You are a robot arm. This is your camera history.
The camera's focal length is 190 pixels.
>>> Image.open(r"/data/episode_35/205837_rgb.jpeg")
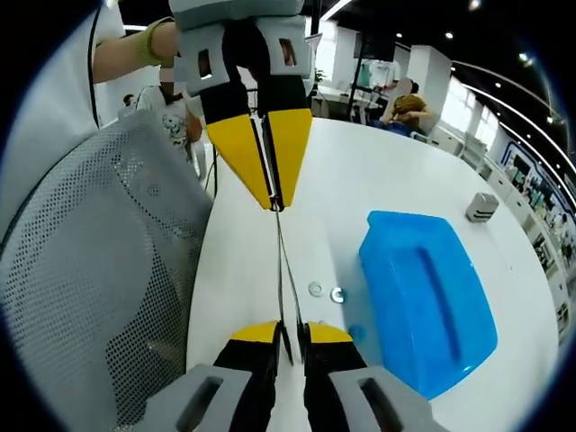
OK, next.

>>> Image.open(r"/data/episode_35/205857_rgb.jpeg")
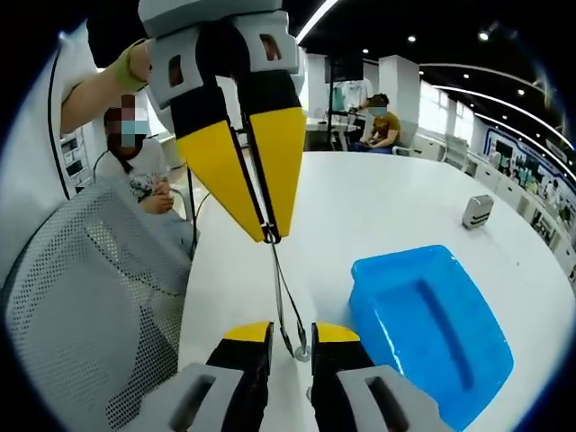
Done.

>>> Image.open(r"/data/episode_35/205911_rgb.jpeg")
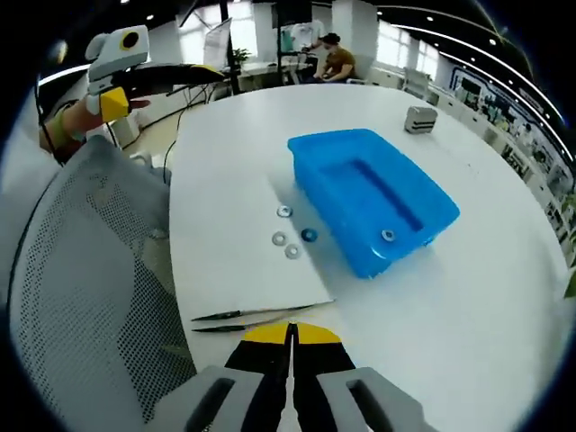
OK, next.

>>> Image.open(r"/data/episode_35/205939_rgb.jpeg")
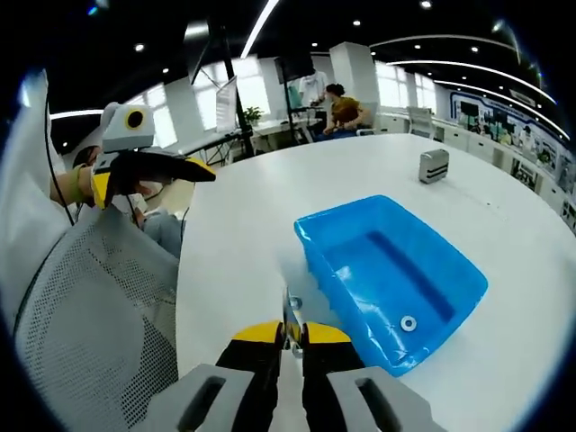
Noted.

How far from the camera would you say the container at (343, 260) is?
Its depth is about 0.207 m.

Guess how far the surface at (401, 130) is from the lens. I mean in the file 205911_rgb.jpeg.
About 0.340 m from the camera.

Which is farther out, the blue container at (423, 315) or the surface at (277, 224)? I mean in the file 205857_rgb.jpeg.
The blue container at (423, 315) is deeper.

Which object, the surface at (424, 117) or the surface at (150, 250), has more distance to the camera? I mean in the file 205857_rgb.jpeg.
The surface at (424, 117) lies farther out.

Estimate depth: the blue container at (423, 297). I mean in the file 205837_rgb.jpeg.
Close to 0.159 m.

